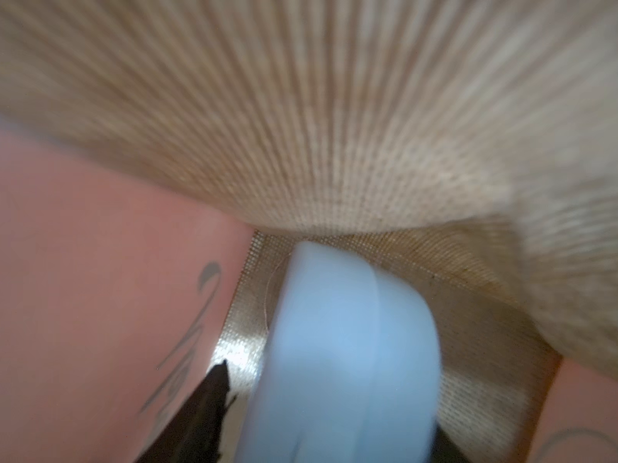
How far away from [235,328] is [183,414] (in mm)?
93

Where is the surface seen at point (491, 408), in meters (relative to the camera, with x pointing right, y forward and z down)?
(0.090, 0.135, 0.082)

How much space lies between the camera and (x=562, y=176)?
4.9 centimetres

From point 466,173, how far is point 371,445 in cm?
6.0

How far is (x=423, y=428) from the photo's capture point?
6.6 cm

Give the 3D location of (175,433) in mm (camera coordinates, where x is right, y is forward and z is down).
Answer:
(-34, 63, 47)

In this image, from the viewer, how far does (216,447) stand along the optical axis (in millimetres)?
84

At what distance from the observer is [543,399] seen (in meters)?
0.132

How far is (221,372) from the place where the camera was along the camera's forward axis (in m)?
0.087

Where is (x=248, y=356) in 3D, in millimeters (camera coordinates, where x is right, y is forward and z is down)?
(-37, 156, 71)

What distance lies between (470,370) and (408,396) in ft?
0.319

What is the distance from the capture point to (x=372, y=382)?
6.4 cm

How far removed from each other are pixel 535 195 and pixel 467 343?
4.50 inches

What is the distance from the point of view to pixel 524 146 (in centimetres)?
4.8

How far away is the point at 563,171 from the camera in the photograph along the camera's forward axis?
4.9 cm

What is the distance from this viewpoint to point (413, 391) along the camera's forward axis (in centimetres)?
6.7
